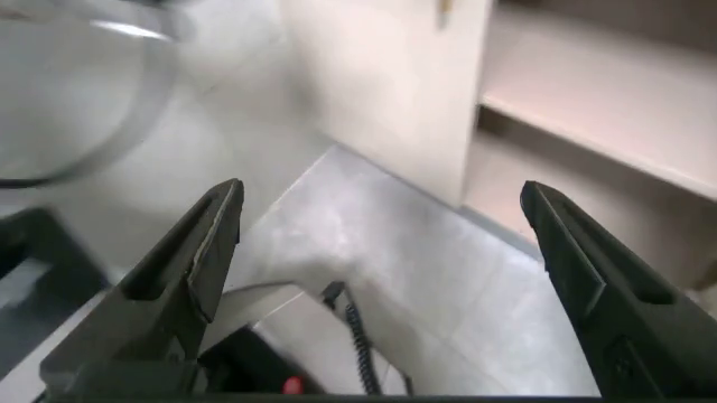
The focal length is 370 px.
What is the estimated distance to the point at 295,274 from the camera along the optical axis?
36.64 inches

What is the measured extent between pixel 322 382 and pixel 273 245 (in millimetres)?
485

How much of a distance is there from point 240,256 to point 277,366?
0.466 m

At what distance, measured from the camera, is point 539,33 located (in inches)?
23.60

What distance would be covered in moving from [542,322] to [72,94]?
94.1 centimetres

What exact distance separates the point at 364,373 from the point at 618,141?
46.8 cm

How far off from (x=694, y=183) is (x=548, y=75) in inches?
9.34

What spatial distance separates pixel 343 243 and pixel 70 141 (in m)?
0.594

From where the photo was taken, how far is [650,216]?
2.257ft

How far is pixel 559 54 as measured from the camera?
0.574m

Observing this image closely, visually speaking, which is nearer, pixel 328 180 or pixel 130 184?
pixel 130 184

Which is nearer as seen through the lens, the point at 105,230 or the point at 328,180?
the point at 105,230

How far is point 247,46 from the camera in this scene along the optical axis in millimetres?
695

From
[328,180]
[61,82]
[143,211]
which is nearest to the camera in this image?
[61,82]

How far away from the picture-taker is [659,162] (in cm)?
45.2

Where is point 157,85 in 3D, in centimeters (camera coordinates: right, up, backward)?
(-34.0, 19.5, -61.9)

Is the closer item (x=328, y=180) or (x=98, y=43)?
(x=98, y=43)

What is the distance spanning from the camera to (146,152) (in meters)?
0.674

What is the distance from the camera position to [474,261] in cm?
85.7

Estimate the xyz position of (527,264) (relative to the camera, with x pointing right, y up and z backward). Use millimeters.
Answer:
(385, -147, -827)

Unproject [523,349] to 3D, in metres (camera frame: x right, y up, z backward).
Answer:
(0.345, -0.311, -0.755)

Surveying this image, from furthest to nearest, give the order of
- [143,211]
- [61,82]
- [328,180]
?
[328,180], [143,211], [61,82]

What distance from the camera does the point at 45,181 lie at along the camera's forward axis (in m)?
0.568
